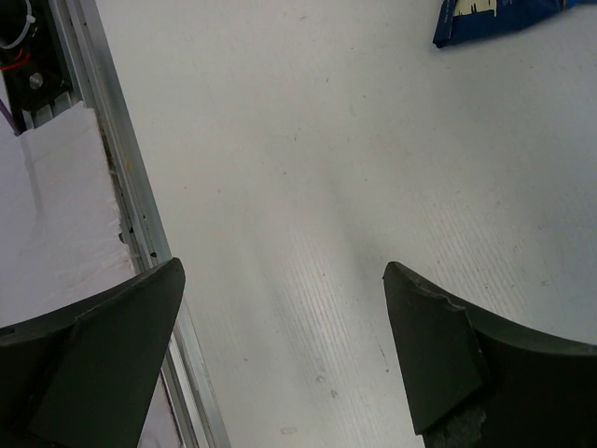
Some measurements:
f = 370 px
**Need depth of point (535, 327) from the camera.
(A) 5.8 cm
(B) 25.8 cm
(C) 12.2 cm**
(B) 25.8 cm

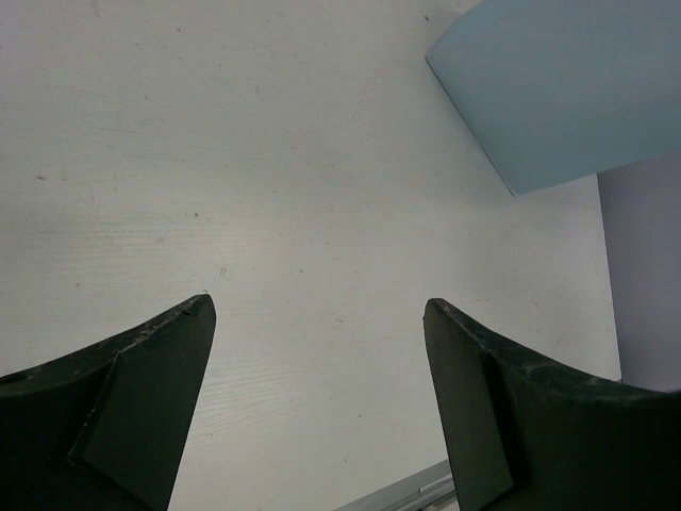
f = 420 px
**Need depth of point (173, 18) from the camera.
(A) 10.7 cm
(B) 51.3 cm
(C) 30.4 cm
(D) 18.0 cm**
(C) 30.4 cm

